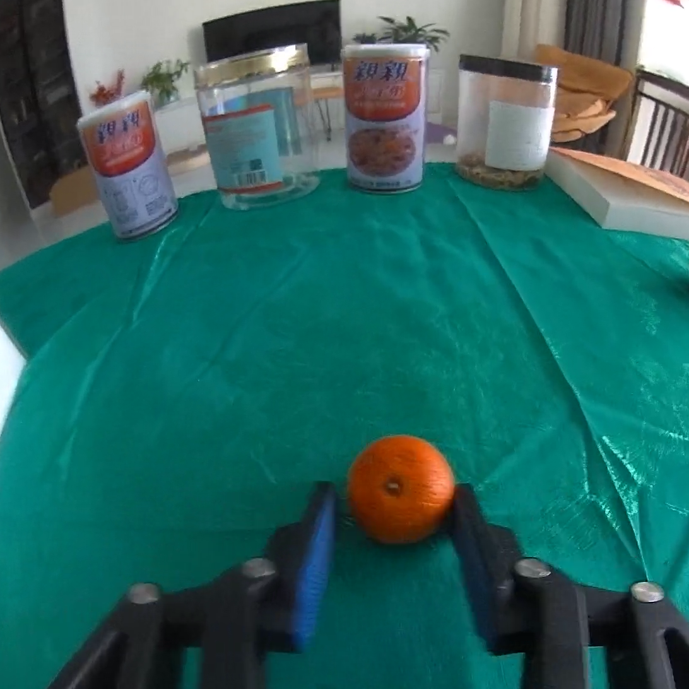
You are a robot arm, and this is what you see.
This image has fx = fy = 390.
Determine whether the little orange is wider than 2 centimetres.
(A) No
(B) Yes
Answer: (B) Yes
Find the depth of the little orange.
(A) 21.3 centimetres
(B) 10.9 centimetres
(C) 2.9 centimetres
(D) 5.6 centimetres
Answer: (B) 10.9 centimetres
